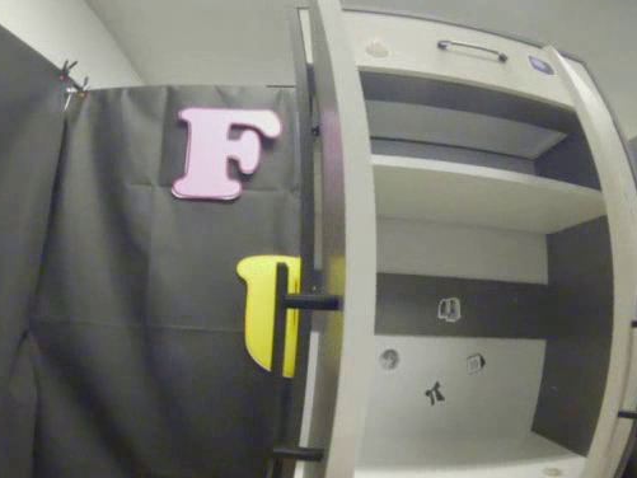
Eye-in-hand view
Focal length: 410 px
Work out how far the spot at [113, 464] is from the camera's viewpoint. Maybe 80.8 centimeters.
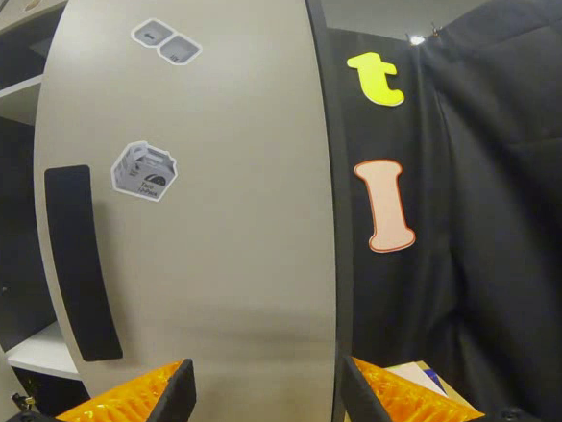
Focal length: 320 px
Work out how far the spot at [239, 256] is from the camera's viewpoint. Maybe 26.9 centimeters.
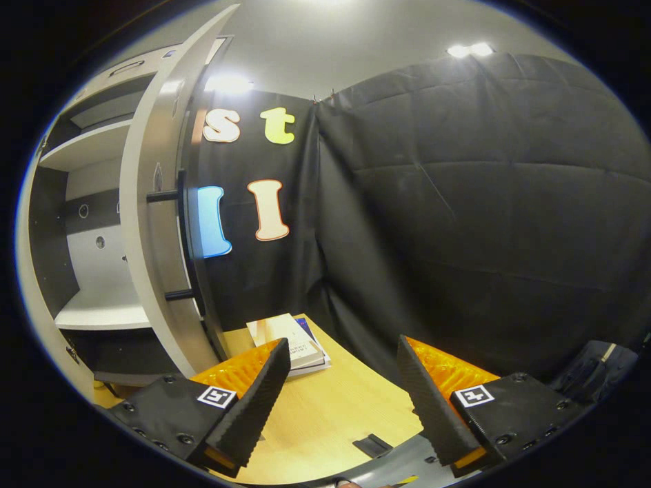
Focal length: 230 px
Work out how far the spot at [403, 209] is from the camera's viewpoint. Maybe 74.9 centimeters.
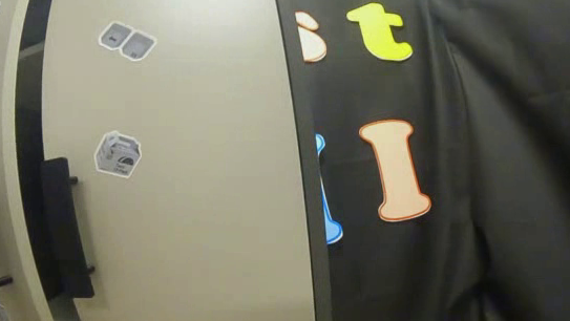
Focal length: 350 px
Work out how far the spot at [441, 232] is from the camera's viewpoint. Maybe 88.8 centimeters.
